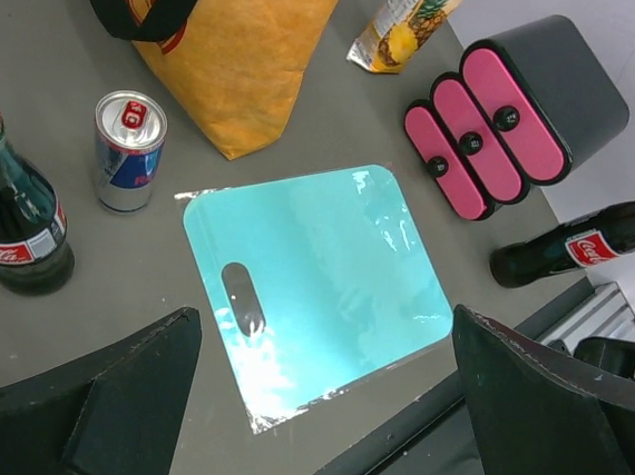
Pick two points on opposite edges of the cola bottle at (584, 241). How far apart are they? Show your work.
Real span ≈ 6.0 cm
Edges: (576, 219), (593, 265)
Apparent span = √((593 - 576)² + (265 - 219)²) = 49 px
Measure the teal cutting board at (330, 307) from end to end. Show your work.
Real span ≈ 25.2 cm
Edges: (286, 179), (355, 379)
Apparent span = √((355 - 286)² + (379 - 179)²) = 212 px
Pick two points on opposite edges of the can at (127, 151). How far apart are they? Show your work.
Real span ≈ 5.0 cm
Edges: (96, 151), (160, 151)
Apparent span = 160 - 96 = 64 px
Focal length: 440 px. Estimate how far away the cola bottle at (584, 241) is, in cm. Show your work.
Distance = focal length × real span / apparent span = 440 × 6.0 / 49 = 53.9 cm
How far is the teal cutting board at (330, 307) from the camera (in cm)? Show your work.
Distance = focal length × real span / apparent span = 440 × 25.2 / 212 = 52.3 cm
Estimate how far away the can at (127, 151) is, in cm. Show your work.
Distance = focal length × real span / apparent span = 440 × 5.0 / 64 = 34.4 cm
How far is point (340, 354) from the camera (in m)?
0.498
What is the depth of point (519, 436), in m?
0.096
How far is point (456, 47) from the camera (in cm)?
78.1
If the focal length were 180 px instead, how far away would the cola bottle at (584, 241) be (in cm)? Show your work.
Distance = focal length × real span / apparent span = 180 × 6.0 / 49 = 22.0 cm
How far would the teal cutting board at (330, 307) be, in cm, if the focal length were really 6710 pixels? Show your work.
Distance = focal length × real span / apparent span = 6710 × 25.2 / 212 = 797.6 cm
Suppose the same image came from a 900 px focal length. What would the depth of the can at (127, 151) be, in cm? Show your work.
Distance = focal length × real span / apparent span = 900 × 5.0 / 64 = 70.3 cm
